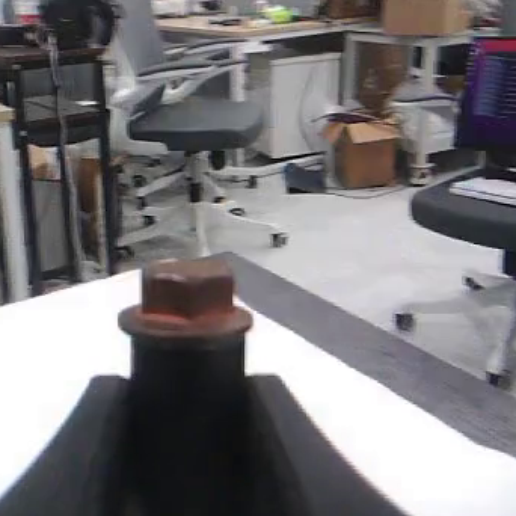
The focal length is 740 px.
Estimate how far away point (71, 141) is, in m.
2.456
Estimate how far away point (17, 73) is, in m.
2.009
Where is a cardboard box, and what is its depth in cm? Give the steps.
Pixel: (420, 9)
Edge pixels: (383, 9), (463, 9)
Apparent size = 463 - 383 = 80 px
Physical size ≈ 34.9 cm
Depth = focal length · physical size / apparent size = 740 · 34.9 / 80 = 322.8 cm
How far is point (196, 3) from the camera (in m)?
4.851
